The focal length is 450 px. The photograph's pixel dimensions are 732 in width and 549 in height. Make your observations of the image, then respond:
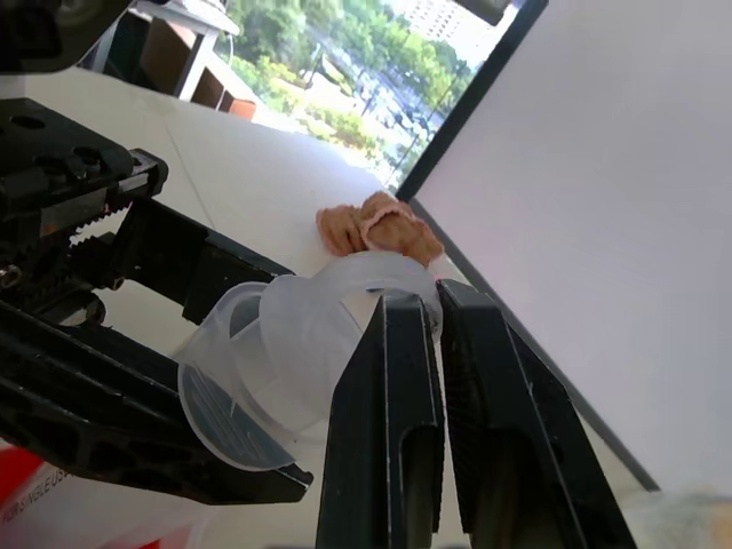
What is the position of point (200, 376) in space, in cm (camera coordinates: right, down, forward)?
(-3.1, 2.0, 9.0)

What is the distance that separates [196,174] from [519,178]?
1.590ft

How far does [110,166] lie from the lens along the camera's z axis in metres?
0.116

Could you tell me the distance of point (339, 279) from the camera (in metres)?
0.107

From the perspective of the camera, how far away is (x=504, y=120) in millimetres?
743

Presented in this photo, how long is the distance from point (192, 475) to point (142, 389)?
20 millimetres

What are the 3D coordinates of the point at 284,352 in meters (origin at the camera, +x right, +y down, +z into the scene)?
(-0.015, 0.015, 0.094)

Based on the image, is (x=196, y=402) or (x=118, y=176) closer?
(x=196, y=402)

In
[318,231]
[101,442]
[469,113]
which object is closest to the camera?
[101,442]

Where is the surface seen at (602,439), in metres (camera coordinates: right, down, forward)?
(0.323, 0.215, 0.602)

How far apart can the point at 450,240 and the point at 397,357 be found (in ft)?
2.458

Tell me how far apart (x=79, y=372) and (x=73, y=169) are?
0.049m

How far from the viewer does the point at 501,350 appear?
69 mm

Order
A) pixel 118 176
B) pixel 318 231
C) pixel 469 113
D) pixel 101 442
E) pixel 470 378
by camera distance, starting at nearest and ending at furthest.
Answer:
pixel 470 378
pixel 101 442
pixel 118 176
pixel 318 231
pixel 469 113

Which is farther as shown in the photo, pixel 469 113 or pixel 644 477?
pixel 469 113

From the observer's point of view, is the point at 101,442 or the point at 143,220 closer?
the point at 101,442

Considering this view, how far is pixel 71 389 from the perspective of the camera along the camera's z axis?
0.083 m

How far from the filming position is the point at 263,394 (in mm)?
93

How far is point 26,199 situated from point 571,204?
68.3 cm

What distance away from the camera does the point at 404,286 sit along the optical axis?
0.324 feet

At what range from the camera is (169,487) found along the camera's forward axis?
9.3 cm

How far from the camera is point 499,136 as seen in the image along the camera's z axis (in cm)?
74.7

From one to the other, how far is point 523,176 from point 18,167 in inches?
28.12
